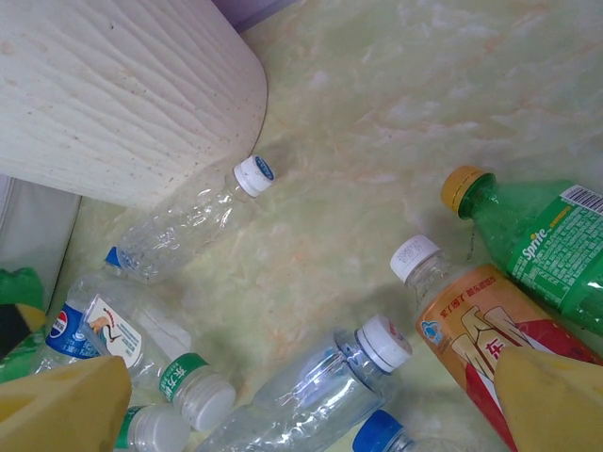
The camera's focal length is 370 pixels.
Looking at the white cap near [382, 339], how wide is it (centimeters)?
~3.0 centimetres.
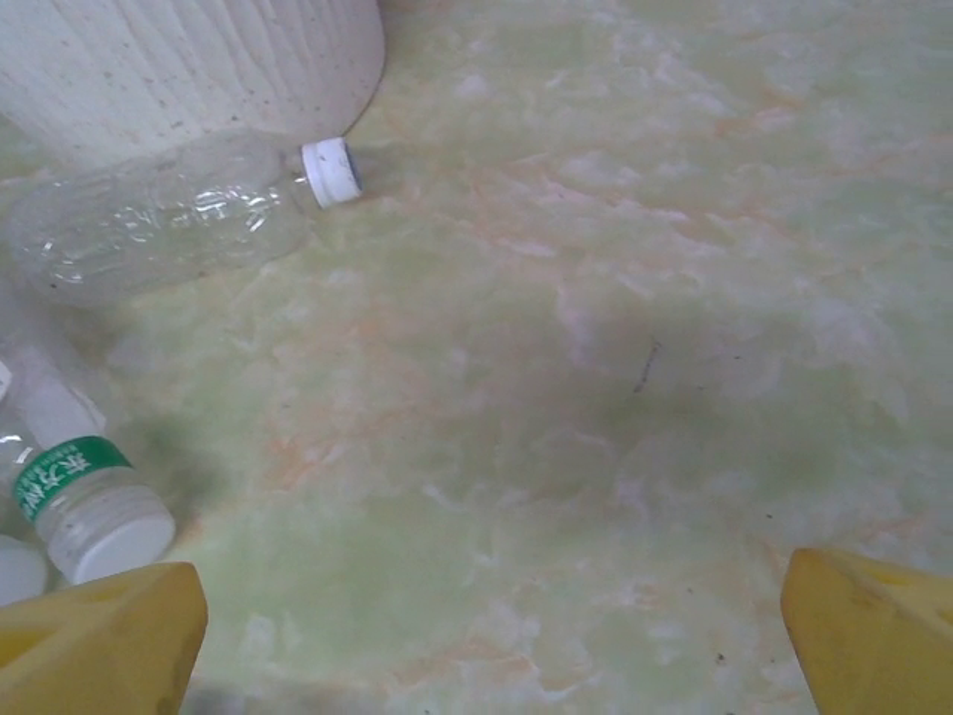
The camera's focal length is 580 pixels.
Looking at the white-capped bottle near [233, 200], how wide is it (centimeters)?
~6.3 centimetres.
